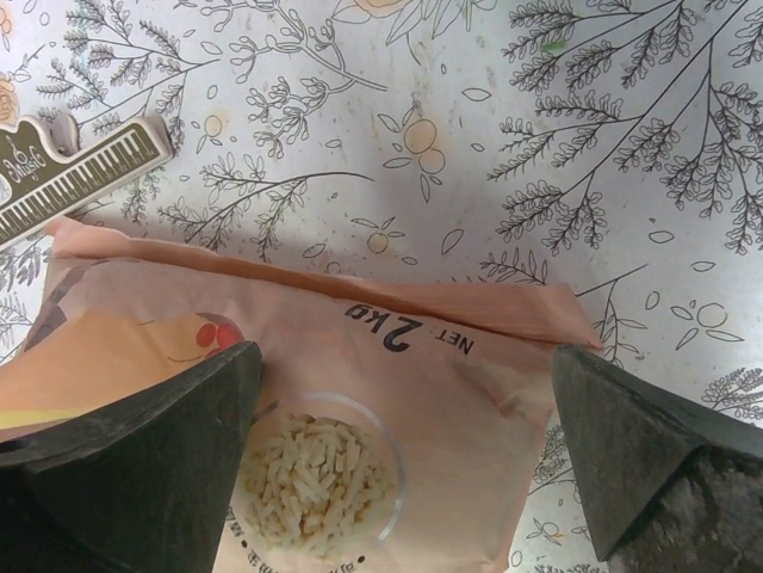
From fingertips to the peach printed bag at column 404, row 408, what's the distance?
2.4 cm
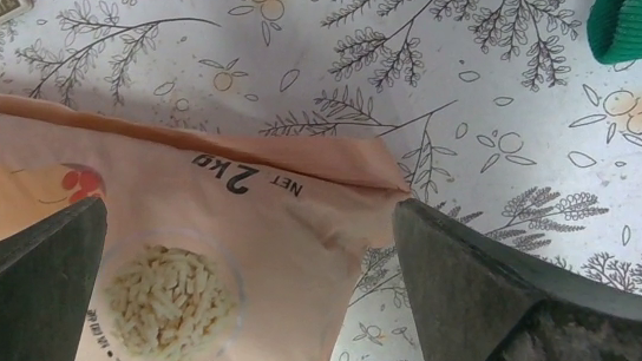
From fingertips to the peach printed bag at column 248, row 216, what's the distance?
0.3 cm
